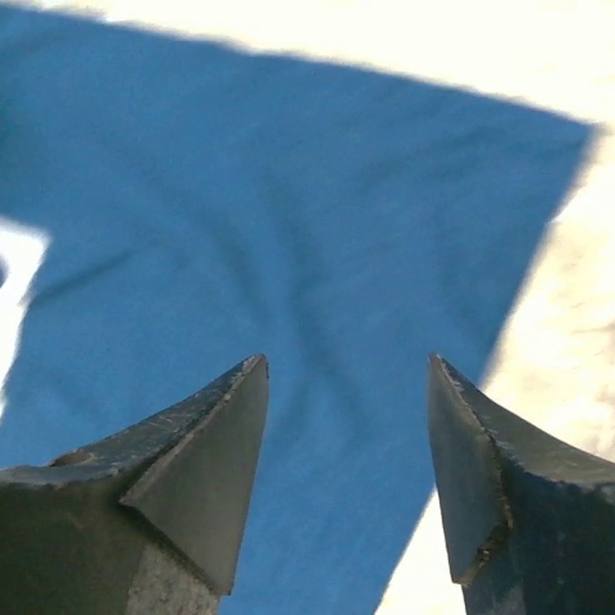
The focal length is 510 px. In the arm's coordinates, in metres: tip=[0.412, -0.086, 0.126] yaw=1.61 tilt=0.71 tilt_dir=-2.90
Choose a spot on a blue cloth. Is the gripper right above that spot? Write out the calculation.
Blue cloth: at (331, 218)
Where the gripper would land: (392, 301)
Offset right in the picture: about -0.031 m
Offset up in the picture: about 0.042 m
Picture right, in the arm's axes = (cos(yaw), sin(yaw)) = (cos(1.61), sin(1.61)) = (-0.039, 0.999)
Picture up, in the arm's axes = (-sin(yaw), cos(yaw)) = (-0.999, -0.039)
Move = offset right * picture right + offset up * picture up = -0.031 * (-0.039, 0.999) + 0.042 * (-0.999, -0.039) = (-0.041, -0.033) m
Target = tip + move = (0.412, -0.086) + (-0.041, -0.033) = (0.371, -0.119) m
Length of the move = sqrt((-0.041)^2 + (-0.033)^2) = 0.053 m
Lined up (within 0.02 m)? 0.053 >= 0.02, so no
